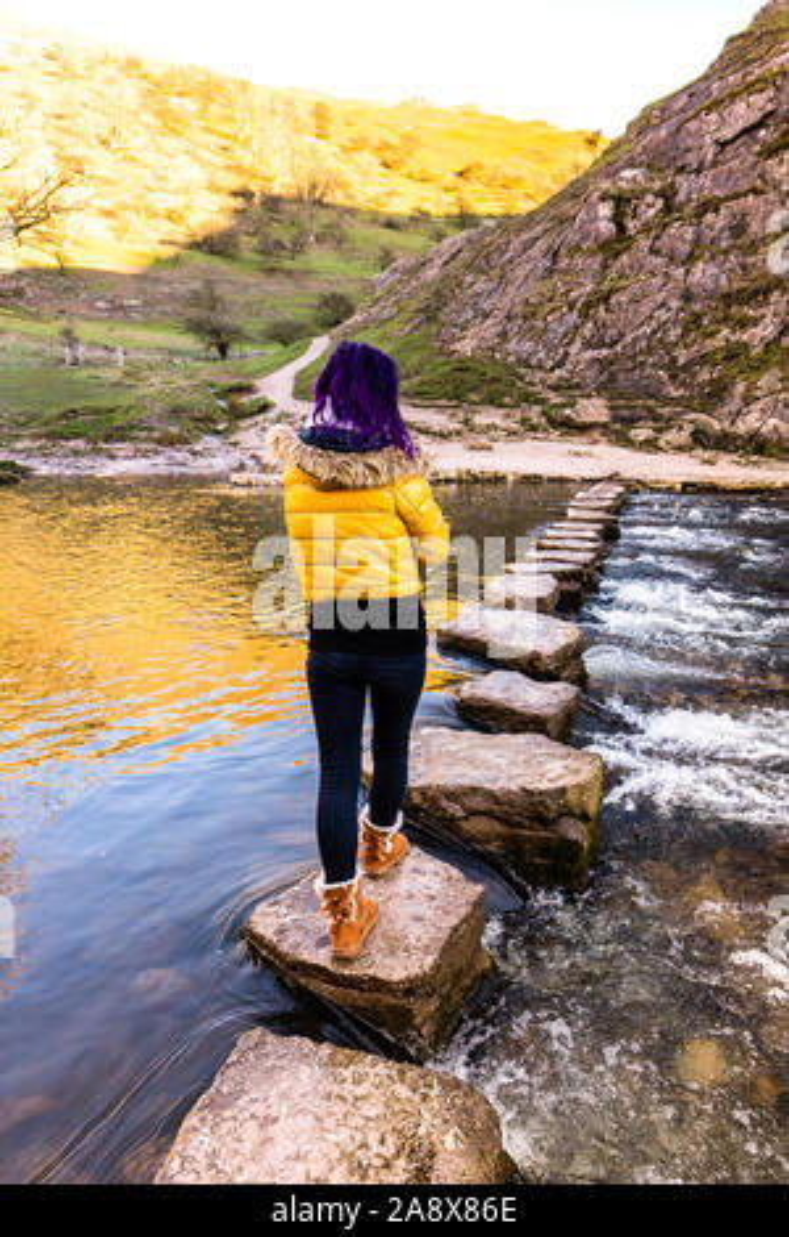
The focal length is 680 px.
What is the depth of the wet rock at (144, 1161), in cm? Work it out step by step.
Edge pixels: (124, 1181), (171, 1142)
Real size ~ 20.3 cm
Size in the image = sqrt((171 - 124)**2 + (1181 - 1142)**2) = 61 px
Distance = focal length * real size / size in the image = 680 * 20.3 / 61 = 226.3 cm
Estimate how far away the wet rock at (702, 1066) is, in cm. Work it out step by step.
Edge pixels: (702, 1039), (702, 1088)
Real size ~ 19.2 cm
Size in the image = 1088 - 1039 = 49 px
Distance = focal length * real size / size in the image = 680 * 19.2 / 49 = 266.4 cm
